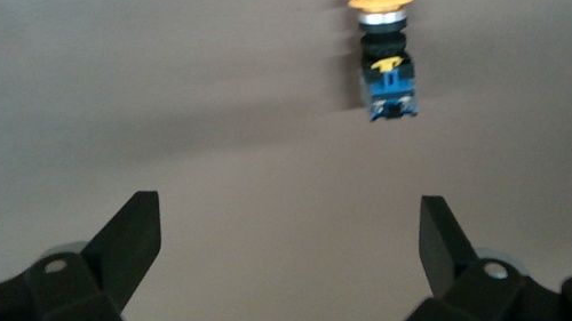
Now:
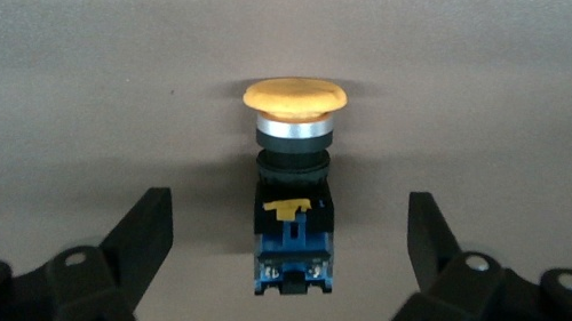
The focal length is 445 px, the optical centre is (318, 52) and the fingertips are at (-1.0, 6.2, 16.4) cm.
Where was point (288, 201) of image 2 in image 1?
[387, 59]
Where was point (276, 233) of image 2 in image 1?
[380, 82]
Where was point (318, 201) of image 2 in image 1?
[404, 60]
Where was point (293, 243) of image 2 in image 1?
[391, 88]
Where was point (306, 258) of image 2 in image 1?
[399, 96]
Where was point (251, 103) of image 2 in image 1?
[355, 4]
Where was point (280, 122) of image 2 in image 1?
[375, 14]
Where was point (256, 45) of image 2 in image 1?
out of view
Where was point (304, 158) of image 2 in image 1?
[393, 34]
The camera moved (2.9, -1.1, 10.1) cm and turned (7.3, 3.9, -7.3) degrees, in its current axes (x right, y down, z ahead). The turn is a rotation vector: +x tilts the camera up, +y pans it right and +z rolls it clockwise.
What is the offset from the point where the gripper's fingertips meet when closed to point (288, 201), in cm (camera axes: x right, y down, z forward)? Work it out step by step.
In image 1: (387, 59)
Lens distortion: small
Without the rotation = (387, 59) rotated by (-7.3, -3.9, 7.3) degrees = (352, 123)
Parallax in y = 123 - 201 = -78 px
Pixels from centre = 123 - 52 = 71 px
Depth = (focal length * move down - pixels from centre * move ahead) / parallax = (445 * (-1.1) - 71 * 10.1) / (-78) = (-489.5 - 717.1) / (-78) = -1206.6 / (-78) = 15.5 cm
Right of the camera = (x - centre x) * depth / focal length = (288 - 318) * 15.5 / 445 = -1.0 cm
Down from the camera = (y - centre y) * depth / focal length = (201 - 52) * 15.5 / 445 = 5.2 cm
From the fingertips = (right, down, depth) - fingertips = (-1.0, 5.2, 15.5) - (-1.0, 6.2, 16.4) = (0.0, -1.0, -0.9) cm
Between the fingers? maybe
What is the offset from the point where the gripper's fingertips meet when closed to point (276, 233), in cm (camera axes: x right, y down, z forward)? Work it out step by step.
In image 1: (380, 82)
Lens distortion: small
Without the rotation = (380, 82) rotated by (-7.3, -3.9, 7.3) degrees = (342, 145)
Parallax in y = 145 - 233 = -88 px
Pixels from centre = 145 - 52 = 93 px
Depth = (focal length * move down - pixels from centre * move ahead) / parallax = (445 * (-1.1) - 93 * 10.1) / (-88) = (-489.5 - 939.3) / (-88) = -1428.8 / (-88) = 16.2 cm
Right of the camera = (x - centre x) * depth / focal length = (276 - 318) * 16.2 / 445 = -1.5 cm
Down from the camera = (y - centre y) * depth / focal length = (233 - 52) * 16.2 / 445 = 6.6 cm
From the fingertips = (right, down, depth) - fingertips = (-1.5, 6.6, 16.2) - (-1.0, 6.2, 16.4) = (-0.5, 0.4, -0.2) cm
Between the fingers? yes
